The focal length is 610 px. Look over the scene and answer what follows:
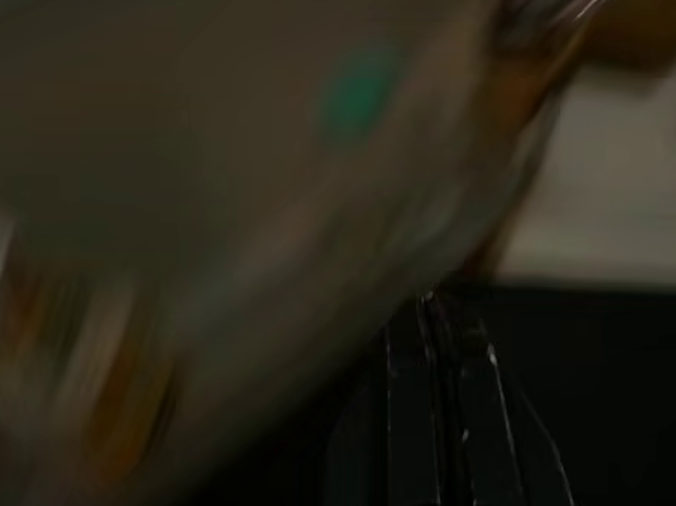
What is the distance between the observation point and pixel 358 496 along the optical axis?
0.228ft

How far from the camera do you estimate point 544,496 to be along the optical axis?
68 millimetres

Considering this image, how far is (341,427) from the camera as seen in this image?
78mm

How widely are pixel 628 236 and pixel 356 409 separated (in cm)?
90.2

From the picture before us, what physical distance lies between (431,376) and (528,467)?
0.69 inches

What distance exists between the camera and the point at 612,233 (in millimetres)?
878

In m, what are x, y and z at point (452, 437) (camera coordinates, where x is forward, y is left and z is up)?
(0.074, -0.014, -0.023)

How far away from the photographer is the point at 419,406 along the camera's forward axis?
79 mm

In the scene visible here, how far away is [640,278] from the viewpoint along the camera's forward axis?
84.3 cm

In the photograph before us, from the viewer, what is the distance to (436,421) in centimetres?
7.7

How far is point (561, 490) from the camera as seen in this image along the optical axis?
0.07 m

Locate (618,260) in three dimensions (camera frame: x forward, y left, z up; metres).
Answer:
(0.857, -0.402, -0.011)

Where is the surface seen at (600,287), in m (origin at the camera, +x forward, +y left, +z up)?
(0.838, -0.366, -0.048)

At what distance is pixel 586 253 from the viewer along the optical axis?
0.86 metres
